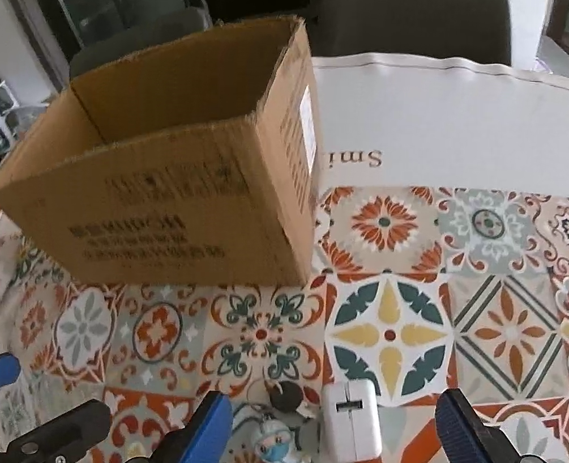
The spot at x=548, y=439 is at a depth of 5.9 inches.
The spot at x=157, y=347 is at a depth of 10.0 inches.
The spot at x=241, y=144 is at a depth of 6.0 inches.
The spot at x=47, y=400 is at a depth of 9.7 inches.
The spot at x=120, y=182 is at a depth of 7.0 inches.
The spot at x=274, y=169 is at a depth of 6.8 inches.
